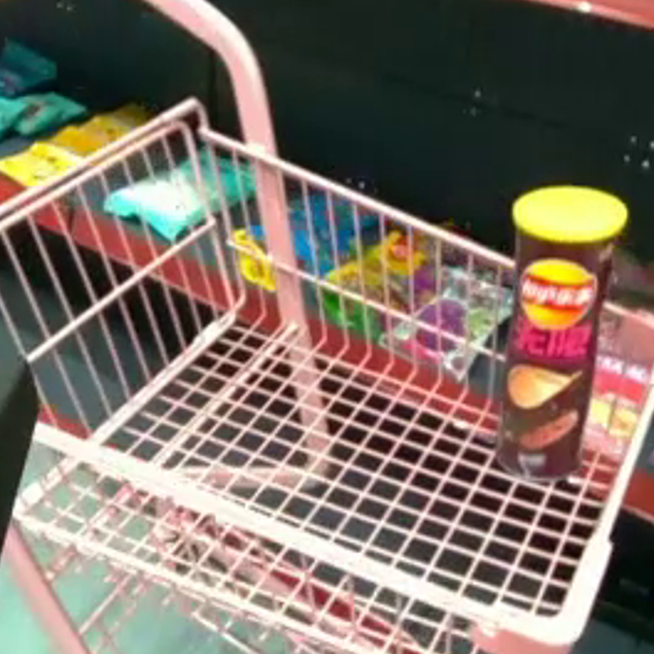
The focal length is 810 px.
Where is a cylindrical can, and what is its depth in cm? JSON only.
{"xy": [568, 216], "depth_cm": 50.0}
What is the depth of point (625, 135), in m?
0.877
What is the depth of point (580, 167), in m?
0.927
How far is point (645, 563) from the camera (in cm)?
108.0
